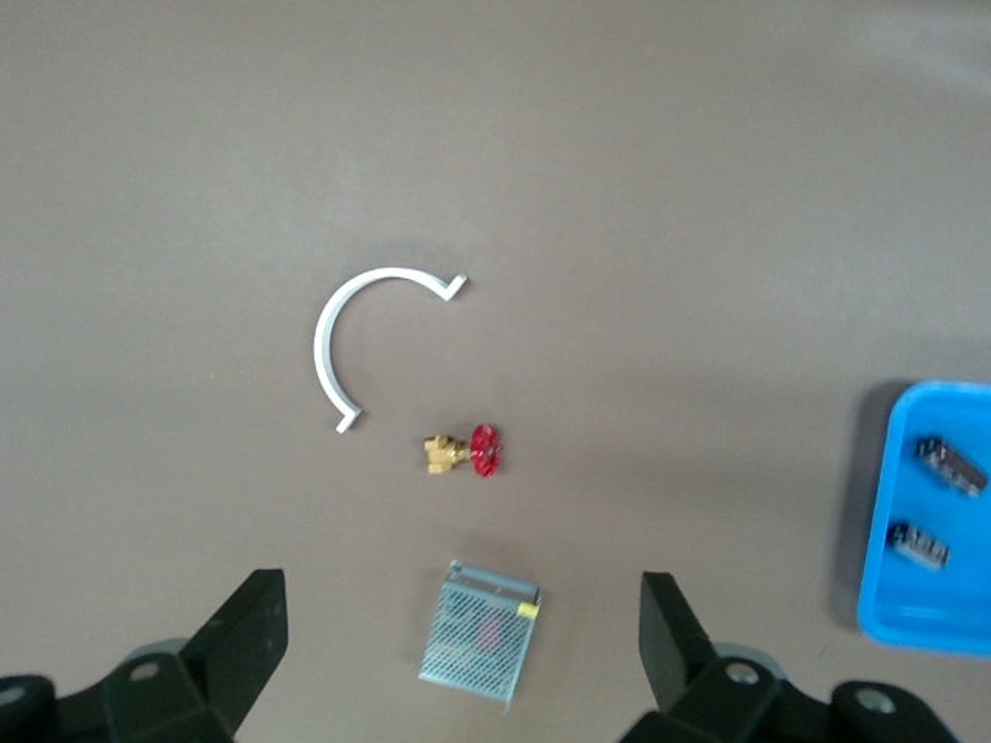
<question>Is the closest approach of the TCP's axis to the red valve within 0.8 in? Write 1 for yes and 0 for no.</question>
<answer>0</answer>
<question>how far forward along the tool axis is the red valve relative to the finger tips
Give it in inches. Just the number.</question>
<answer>16.3</answer>
